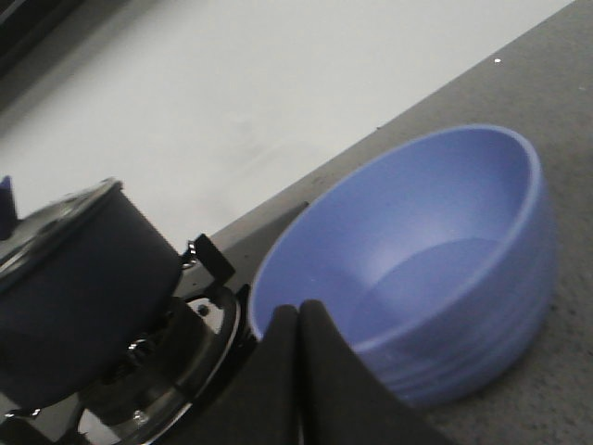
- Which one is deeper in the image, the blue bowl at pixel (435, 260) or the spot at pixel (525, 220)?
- Of the spot at pixel (525, 220) and the blue bowl at pixel (435, 260), the one with the larger depth is the blue bowl at pixel (435, 260).
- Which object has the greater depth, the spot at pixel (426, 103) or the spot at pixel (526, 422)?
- Measured from the camera, the farther of the spot at pixel (426, 103) and the spot at pixel (526, 422) is the spot at pixel (426, 103).
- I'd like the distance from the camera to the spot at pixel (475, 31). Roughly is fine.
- The camera's distance to the spot at pixel (475, 31) comes out to 53 centimeters.
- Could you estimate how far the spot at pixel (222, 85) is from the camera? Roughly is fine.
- The spot at pixel (222, 85) is at a depth of 55 centimeters.
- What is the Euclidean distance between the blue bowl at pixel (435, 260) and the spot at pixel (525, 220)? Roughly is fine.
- Taking depth into account, the blue bowl at pixel (435, 260) and the spot at pixel (525, 220) are 12 centimeters apart.
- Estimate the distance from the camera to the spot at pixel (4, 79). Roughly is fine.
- The distance between the lens and the spot at pixel (4, 79) is 54 centimeters.
